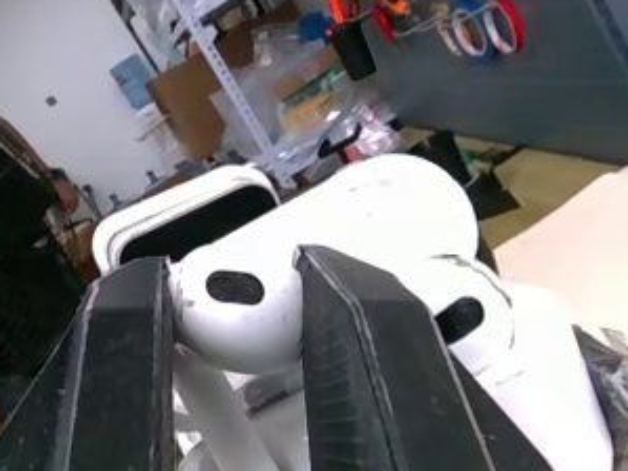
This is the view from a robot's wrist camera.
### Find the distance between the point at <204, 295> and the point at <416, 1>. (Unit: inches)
43.8 in

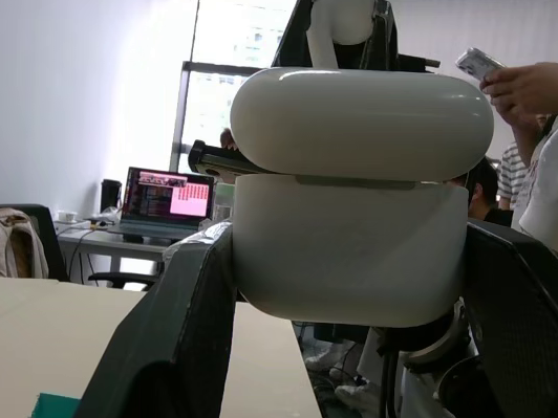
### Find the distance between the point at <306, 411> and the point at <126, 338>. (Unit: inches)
15.7 in

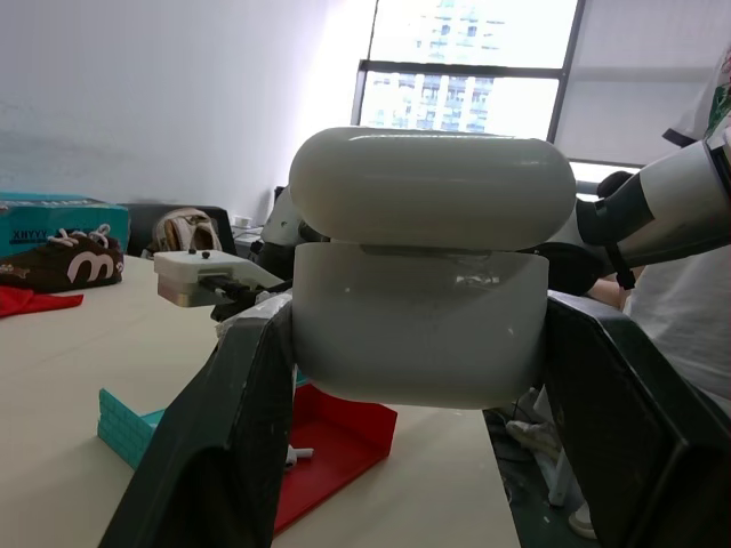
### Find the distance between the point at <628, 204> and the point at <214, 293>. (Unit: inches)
11.2 in

